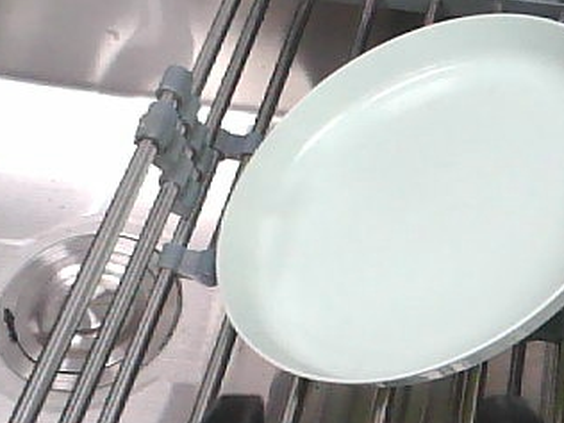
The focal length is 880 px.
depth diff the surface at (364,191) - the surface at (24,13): -0.211 m
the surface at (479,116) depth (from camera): 0.369 m
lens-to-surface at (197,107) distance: 0.383 m
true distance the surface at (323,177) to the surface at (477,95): 0.077 m
